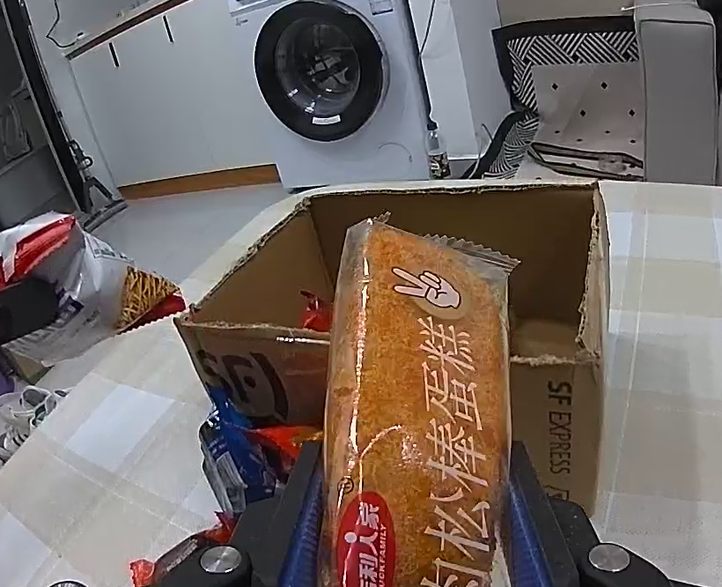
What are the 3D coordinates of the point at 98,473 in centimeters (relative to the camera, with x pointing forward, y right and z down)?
(36.3, -20.5, 13.4)

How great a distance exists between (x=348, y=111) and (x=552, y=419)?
1869 mm

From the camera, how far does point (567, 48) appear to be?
2074mm

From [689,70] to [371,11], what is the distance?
3.541 feet

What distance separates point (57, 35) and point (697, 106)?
10.571ft

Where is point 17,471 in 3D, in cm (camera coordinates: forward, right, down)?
(38.9, -30.9, 14.9)

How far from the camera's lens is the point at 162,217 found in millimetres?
2649

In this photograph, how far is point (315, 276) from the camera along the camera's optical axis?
1.305ft

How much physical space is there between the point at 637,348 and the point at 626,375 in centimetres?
2.8

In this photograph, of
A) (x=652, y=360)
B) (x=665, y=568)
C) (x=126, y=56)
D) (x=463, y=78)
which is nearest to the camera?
(x=665, y=568)

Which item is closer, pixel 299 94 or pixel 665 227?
pixel 665 227

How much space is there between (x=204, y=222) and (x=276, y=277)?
85.54 inches

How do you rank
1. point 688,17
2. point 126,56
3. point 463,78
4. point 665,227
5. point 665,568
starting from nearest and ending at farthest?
point 665,568, point 665,227, point 688,17, point 463,78, point 126,56

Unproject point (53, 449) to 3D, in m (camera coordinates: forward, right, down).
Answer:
(0.403, -0.273, 0.130)

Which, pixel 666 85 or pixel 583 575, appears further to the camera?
pixel 666 85

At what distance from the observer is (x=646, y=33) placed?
119.9cm

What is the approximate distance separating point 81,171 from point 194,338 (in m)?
3.186

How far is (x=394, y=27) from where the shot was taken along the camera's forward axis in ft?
5.659

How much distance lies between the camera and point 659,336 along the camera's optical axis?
33.3 cm

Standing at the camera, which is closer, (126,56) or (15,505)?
(15,505)

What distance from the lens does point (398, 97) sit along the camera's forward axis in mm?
1885

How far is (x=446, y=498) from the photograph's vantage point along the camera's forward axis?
102 mm

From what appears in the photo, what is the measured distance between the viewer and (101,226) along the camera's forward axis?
9.501 ft
